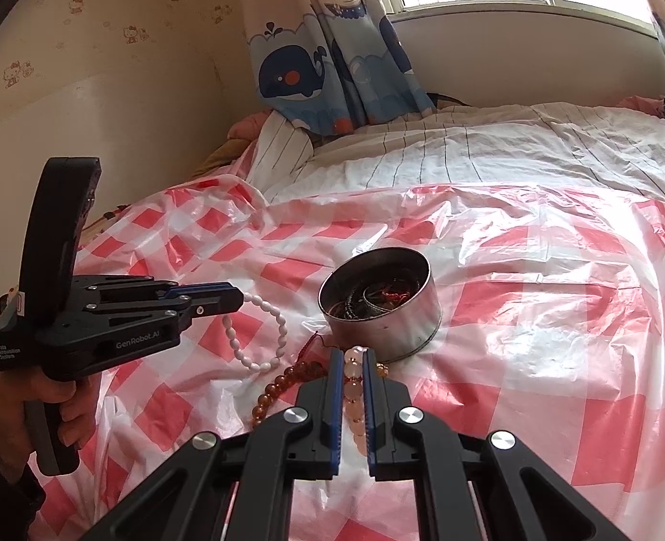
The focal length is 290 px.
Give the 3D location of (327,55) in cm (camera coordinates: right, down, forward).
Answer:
(-2.8, -66.8, 73.3)

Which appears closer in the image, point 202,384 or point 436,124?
point 202,384

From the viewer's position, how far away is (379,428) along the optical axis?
7.0 cm

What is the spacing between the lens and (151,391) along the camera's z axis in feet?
0.79

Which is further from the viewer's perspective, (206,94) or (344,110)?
(206,94)

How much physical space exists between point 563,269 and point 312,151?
783 mm

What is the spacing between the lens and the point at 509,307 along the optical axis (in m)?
0.20

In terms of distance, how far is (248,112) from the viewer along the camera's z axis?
1123 mm

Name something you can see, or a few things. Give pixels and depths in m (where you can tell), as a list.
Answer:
- round metal tin (381, 303): 0.247 m
- white bead bracelet (266, 334)
- brown bead bracelet (284, 382)
- pale pink bead bracelet (356, 397)

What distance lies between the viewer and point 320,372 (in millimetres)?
228

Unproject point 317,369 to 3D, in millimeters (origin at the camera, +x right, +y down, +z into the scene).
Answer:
(-13, 80, 232)

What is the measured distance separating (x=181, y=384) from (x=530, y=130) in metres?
0.81

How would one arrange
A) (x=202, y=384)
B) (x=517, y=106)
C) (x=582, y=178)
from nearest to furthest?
(x=202, y=384)
(x=582, y=178)
(x=517, y=106)

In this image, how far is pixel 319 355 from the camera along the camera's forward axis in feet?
0.82

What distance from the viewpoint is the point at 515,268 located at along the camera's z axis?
229mm

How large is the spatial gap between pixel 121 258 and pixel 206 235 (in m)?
0.19

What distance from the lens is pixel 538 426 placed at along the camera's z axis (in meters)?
0.12

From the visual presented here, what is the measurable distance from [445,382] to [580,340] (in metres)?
0.10
